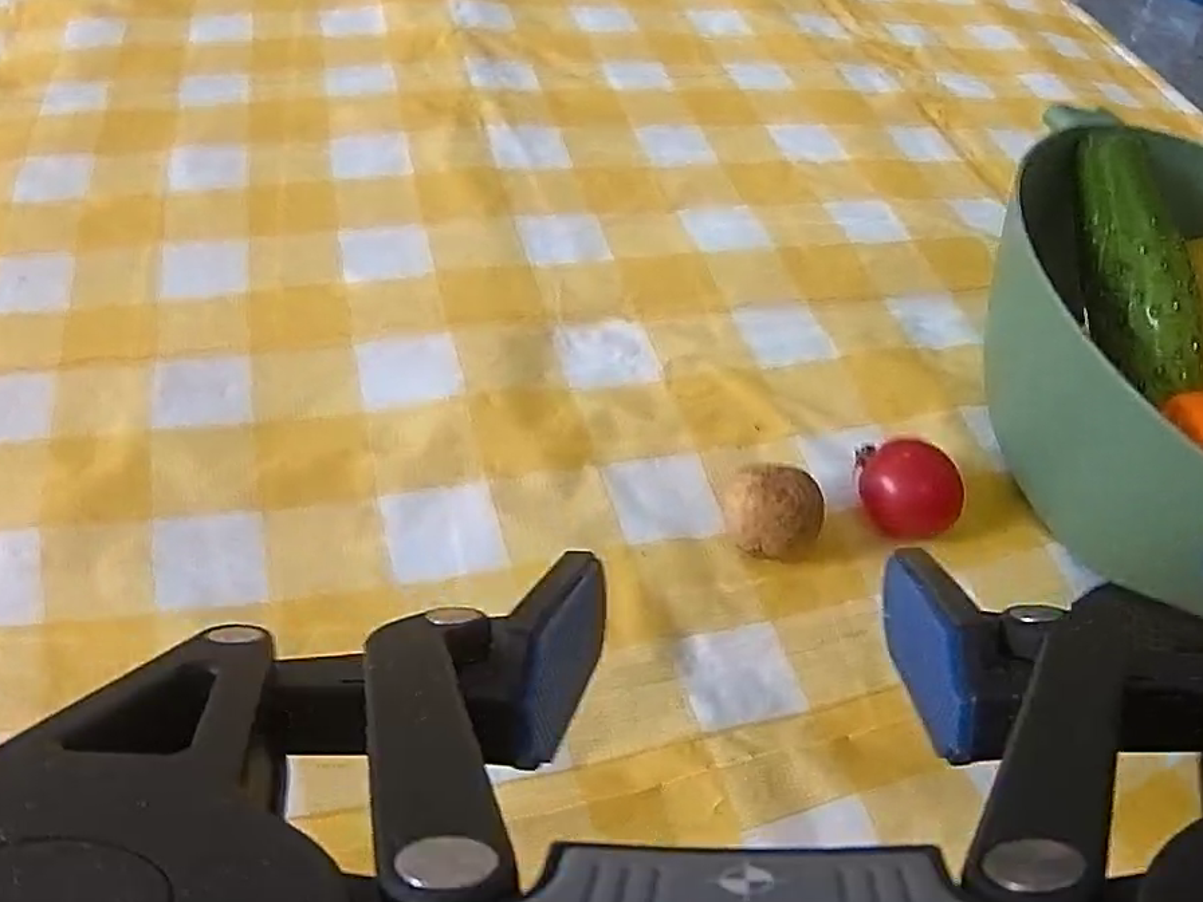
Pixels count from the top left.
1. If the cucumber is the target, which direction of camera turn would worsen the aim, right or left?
left
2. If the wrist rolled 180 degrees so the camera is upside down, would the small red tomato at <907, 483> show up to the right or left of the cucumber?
right
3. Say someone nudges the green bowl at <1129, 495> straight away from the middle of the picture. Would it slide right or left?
right
